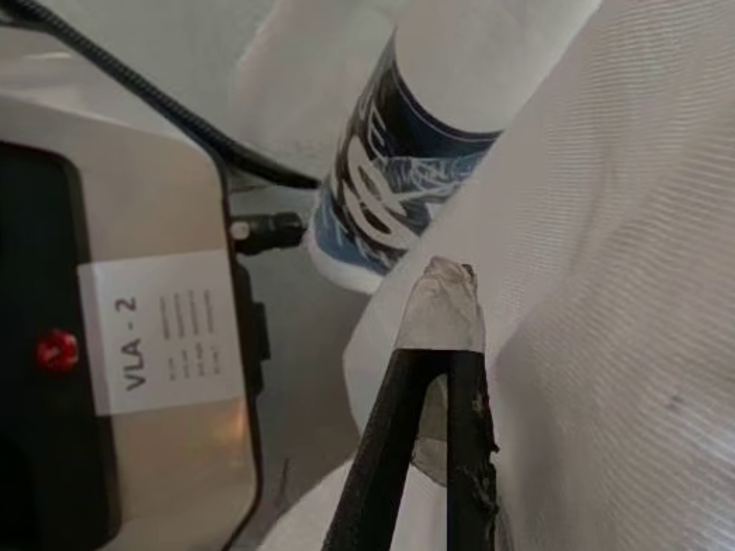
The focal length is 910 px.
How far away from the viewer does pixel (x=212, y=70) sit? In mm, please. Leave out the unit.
882

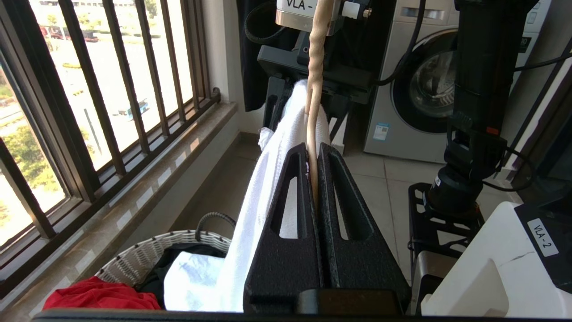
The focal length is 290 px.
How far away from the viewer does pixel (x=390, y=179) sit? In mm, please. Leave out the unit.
1501

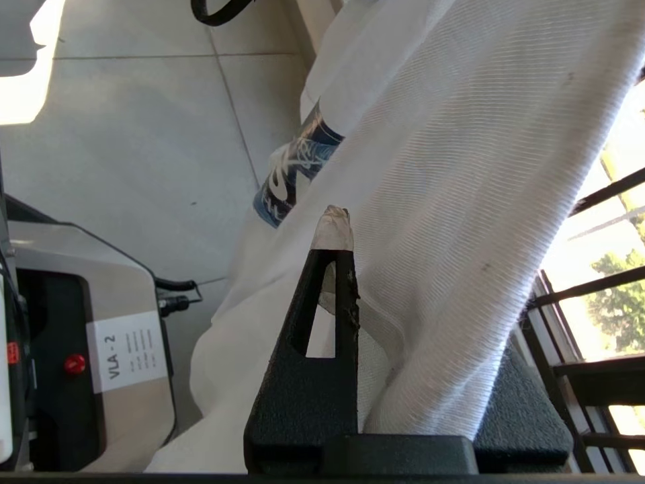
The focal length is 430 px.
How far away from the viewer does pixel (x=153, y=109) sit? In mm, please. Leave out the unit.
1063

